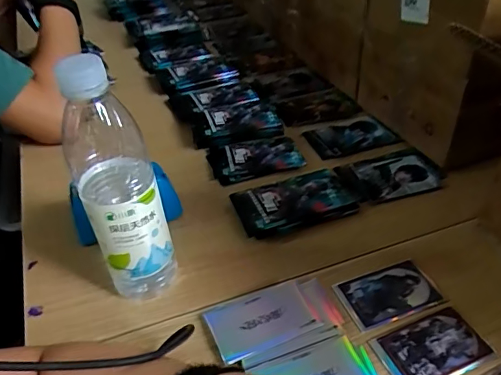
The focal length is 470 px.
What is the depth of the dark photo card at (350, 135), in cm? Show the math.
Edge pixels: (302, 133), (399, 141)
Actual size: about 13.9 cm
Size in the image = sqrt((399 - 302)^2 + (141 - 133)^2) = 97 px
Depth = focal length * actual size / size in the image = 470 * 13.9 / 97 = 67.4 cm
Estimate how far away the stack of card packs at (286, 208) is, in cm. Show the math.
Edge pixels: (239, 219), (349, 188)
Actual size: about 13.3 cm
Size in the image = sqrt((349 - 239)^2 + (219 - 188)^2) = 114 px
Depth = focal length * actual size / size in the image = 470 * 13.3 / 114 = 54.8 cm
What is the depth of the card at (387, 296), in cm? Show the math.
Edge pixels: (347, 311), (430, 280)
Actual size: about 8.6 cm
Size in the image = sqrt((430 - 347)^2 + (311 - 280)^2) = 89 px
Depth = focal length * actual size / size in the image = 470 * 8.6 / 89 = 45.4 cm
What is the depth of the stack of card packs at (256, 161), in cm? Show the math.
Edge pixels: (211, 169), (297, 148)
Actual size: about 11.8 cm
Size in the image = sqrt((297 - 211)^2 + (169 - 148)^2) = 89 px
Depth = focal length * actual size / size in the image = 470 * 11.8 / 89 = 62.3 cm
